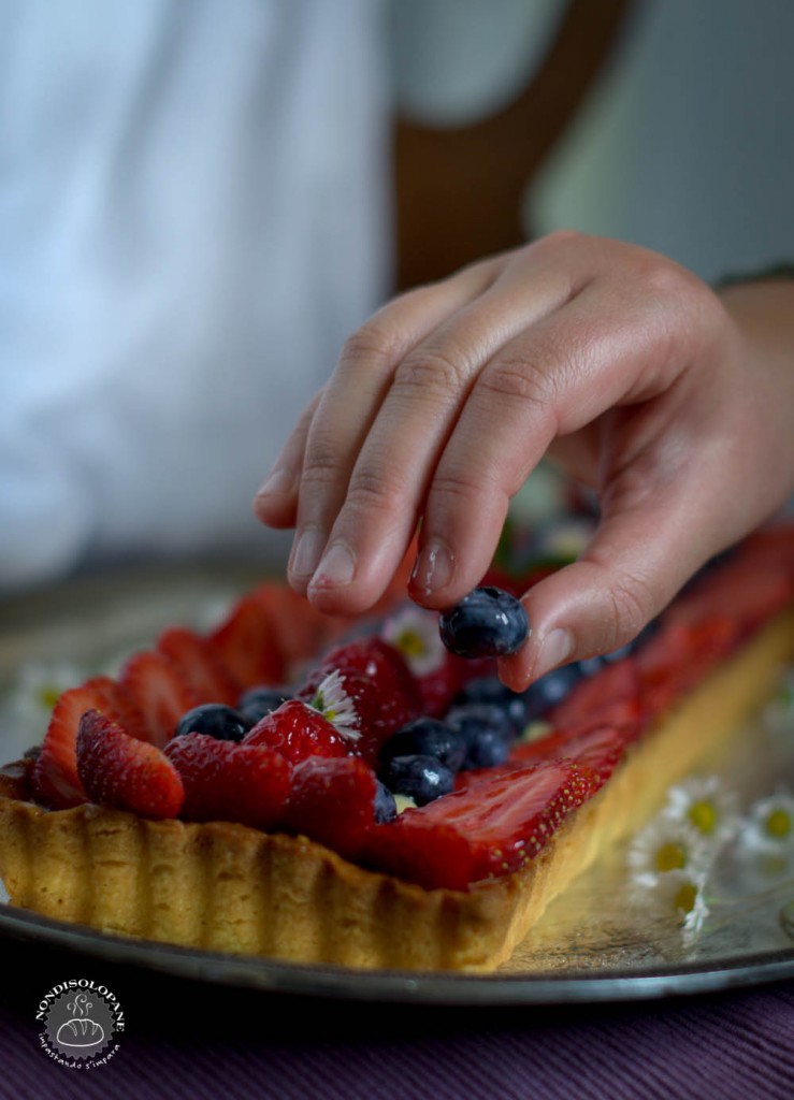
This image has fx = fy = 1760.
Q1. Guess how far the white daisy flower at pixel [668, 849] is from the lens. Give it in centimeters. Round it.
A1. 33 cm

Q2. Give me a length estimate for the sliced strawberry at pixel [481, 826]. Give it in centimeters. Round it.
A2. 4 cm

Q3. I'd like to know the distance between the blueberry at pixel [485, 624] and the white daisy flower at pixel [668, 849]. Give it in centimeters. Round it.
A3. 8 cm

